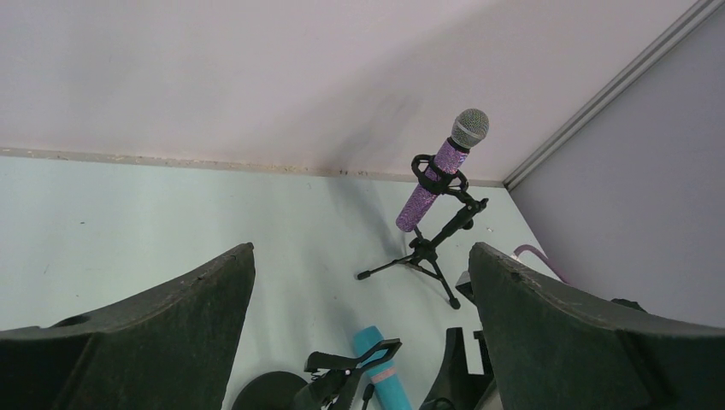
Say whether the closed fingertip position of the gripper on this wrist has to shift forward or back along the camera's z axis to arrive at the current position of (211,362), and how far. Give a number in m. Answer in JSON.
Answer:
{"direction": "back", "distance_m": 0.042}

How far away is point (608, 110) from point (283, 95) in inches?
28.57

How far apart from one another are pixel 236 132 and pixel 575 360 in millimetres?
604

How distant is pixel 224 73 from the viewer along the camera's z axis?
0.51m

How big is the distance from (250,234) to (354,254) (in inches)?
7.01

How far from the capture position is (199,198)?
57.4 cm

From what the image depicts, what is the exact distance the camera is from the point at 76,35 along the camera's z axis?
1.367ft

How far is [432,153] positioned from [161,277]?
57.6 cm

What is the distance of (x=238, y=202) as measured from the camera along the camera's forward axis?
59.9 cm

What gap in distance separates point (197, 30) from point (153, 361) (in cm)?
47.8

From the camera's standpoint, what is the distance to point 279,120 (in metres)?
0.61

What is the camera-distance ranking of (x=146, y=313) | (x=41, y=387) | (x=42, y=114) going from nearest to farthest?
(x=41, y=387) < (x=146, y=313) < (x=42, y=114)

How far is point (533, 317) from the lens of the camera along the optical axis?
9.4 centimetres

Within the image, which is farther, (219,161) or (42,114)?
(219,161)

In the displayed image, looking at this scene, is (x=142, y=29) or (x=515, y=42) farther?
(x=515, y=42)

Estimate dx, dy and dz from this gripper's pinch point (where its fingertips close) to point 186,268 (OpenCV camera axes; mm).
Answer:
(-242, 67, 351)

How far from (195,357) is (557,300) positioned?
9.3 centimetres

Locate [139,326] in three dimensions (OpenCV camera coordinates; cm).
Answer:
(-4.5, 2.4, 7.3)

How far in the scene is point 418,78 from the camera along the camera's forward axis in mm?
624

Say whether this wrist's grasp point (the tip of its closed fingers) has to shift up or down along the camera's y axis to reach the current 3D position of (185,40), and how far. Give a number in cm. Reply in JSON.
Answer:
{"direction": "up", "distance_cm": 22.6}

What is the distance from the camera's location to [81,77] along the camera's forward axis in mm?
455

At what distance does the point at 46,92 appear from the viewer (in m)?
0.46

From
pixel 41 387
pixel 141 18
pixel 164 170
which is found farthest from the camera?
pixel 164 170

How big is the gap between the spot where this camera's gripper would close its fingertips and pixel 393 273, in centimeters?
51.3

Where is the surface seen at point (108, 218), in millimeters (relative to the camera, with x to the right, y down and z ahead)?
(-349, 17, 495)

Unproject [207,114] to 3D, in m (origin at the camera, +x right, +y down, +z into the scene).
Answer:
(-0.240, -0.139, 0.556)

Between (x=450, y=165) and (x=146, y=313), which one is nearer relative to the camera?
(x=146, y=313)
